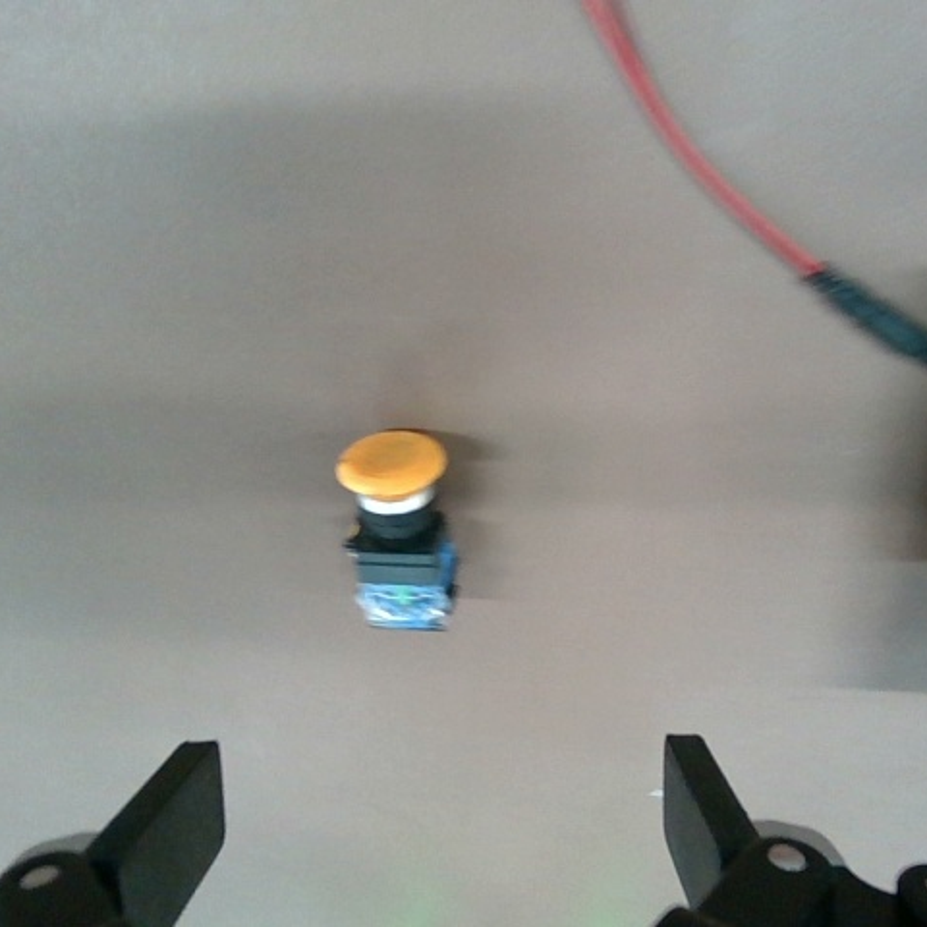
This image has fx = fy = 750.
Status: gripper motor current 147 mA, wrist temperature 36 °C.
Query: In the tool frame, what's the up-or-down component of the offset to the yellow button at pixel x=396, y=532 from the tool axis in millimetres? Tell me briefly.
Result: Moving 29 millimeters up aligns it.
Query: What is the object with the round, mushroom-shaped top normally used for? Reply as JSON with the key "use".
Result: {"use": "pressing to switch a machine or circuit on or off"}
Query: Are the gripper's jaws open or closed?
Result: Open
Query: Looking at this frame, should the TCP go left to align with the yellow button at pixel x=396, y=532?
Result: yep
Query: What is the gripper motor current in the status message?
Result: 147 mA
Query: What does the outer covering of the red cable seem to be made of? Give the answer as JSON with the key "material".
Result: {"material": "plastic or rubber"}
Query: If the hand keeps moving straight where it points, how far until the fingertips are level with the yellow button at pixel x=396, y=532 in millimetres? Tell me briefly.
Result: About 119 millimeters, forward only.
